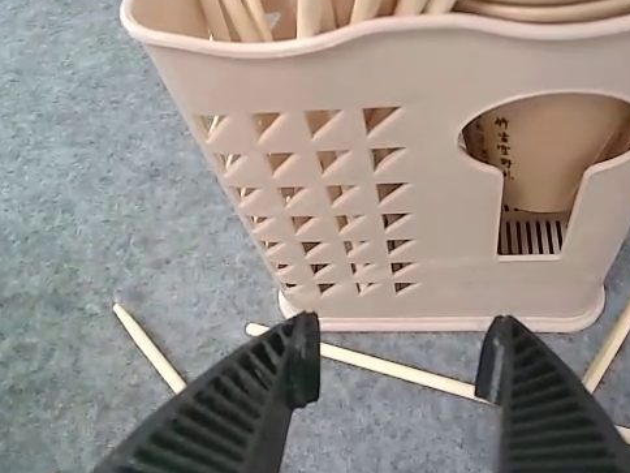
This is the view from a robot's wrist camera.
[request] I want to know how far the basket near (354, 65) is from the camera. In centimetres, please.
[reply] 14.0 cm
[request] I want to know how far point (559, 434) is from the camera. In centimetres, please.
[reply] 9.0 cm
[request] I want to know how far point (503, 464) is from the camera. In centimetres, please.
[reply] 8.6 cm
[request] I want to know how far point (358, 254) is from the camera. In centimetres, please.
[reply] 21.4 cm
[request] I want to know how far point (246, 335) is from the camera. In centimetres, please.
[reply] 27.2 cm
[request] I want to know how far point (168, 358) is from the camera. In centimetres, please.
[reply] 27.4 cm
